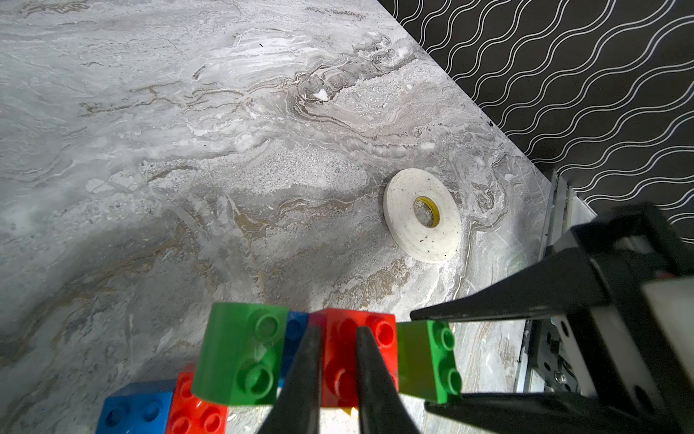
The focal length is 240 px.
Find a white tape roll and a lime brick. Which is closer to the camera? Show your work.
White tape roll: pixel (430, 245), depth ≈ 29.7 cm
Lime brick: pixel (237, 373), depth ≈ 8.6 cm
Depths: 8.6 < 29.7
Answer: lime brick
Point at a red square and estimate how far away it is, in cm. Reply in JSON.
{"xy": [338, 321], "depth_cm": 9.6}
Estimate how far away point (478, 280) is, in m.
0.321
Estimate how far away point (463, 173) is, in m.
0.391
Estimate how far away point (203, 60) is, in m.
0.277
